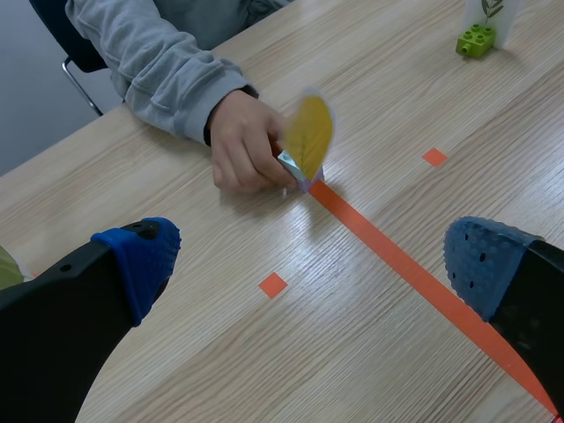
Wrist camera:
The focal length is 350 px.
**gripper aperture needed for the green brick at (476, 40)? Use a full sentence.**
To fit around the green brick at (476, 40), the fingers should spread 4.3 centimeters.

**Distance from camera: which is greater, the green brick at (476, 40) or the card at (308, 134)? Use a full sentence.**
Of the green brick at (476, 40) and the card at (308, 134), the more distant from the viewpoint is the green brick.

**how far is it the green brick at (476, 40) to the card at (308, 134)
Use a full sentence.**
As the crow flies, the green brick at (476, 40) to the card at (308, 134) is 25.7 centimeters.

